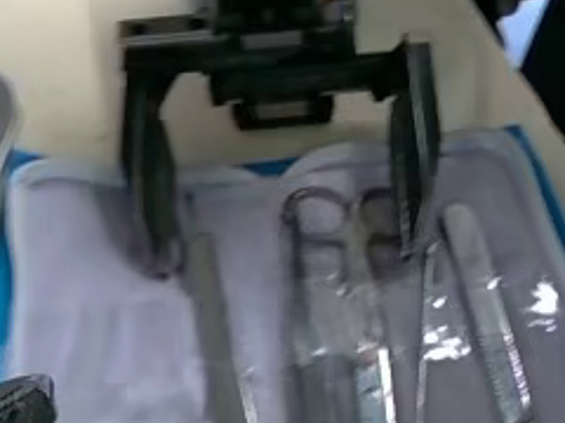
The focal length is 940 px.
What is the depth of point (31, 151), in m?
0.325
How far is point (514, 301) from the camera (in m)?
0.263
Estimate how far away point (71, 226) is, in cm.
29.0
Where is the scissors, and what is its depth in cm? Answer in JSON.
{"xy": [342, 238], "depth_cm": 28.1}
